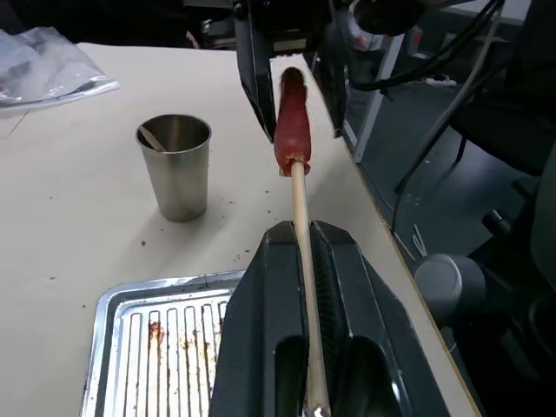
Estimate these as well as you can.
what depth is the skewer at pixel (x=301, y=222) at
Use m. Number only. 0.096
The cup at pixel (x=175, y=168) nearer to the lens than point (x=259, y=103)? nope
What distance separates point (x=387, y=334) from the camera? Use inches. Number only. 2.4
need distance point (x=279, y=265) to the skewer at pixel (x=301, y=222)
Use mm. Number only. 28
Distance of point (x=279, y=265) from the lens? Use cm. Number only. 7.0
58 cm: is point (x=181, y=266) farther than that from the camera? nope
